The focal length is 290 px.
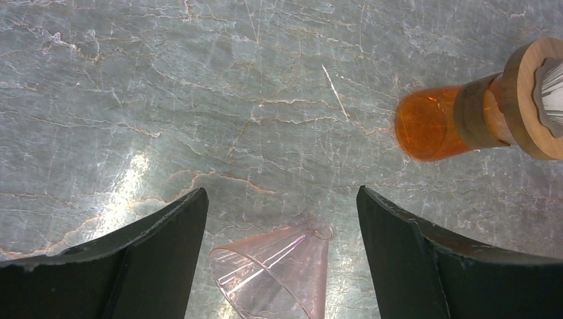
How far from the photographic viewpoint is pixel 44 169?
0.744 feet

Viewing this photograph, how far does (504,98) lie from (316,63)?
17.6 cm

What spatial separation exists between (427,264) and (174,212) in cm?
8.6

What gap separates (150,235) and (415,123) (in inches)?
12.13

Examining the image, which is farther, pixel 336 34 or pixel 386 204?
pixel 336 34

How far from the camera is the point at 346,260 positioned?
0.316m

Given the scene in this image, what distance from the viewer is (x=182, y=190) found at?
0.262 metres

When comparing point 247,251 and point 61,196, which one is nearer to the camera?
point 61,196

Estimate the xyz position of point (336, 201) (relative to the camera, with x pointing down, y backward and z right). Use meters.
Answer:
(0.046, -0.315, 0.055)

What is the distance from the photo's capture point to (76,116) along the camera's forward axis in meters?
0.236

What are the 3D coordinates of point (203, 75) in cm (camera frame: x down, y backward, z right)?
(-8.1, -27.3, -7.9)

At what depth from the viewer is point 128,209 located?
0.807 ft

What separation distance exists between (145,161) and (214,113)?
7.5 centimetres

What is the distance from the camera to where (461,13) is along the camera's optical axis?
0.397 meters

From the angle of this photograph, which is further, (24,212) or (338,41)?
(338,41)

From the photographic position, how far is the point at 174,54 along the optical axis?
265mm

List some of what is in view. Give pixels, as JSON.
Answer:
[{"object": "pink glass cone", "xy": [275, 269]}]

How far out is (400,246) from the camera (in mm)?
95
